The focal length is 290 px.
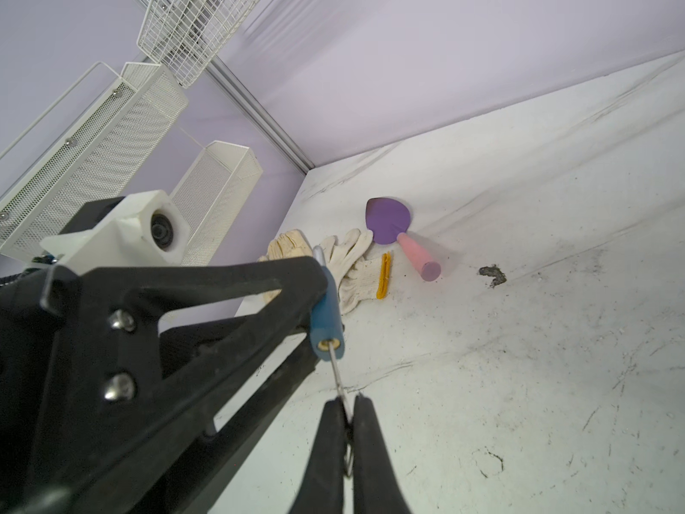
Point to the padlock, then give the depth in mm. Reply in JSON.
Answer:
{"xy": [327, 320], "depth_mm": 101}

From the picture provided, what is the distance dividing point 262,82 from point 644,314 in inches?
28.67

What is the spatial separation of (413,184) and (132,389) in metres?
0.469

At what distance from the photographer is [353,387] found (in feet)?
1.204

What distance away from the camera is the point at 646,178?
0.273 m

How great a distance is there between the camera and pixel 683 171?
0.843 ft

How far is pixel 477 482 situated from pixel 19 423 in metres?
0.294

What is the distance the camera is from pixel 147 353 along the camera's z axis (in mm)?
90

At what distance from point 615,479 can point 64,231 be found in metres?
0.362

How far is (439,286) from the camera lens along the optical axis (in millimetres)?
358

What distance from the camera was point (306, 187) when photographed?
74.7 centimetres

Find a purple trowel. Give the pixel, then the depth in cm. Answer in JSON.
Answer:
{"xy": [386, 219], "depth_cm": 47.0}

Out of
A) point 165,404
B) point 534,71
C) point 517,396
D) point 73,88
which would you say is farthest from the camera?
point 73,88

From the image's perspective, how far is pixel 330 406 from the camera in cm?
9.0

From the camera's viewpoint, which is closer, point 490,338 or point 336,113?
point 490,338

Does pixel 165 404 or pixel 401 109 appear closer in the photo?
pixel 165 404

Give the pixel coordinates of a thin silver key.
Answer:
(336,372)

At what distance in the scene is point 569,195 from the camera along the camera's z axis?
1.022 feet

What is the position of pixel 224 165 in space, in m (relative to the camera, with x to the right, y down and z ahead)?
(-0.262, -0.190, 0.638)

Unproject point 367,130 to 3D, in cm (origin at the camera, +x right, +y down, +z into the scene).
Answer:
(5.7, -26.3, 63.4)
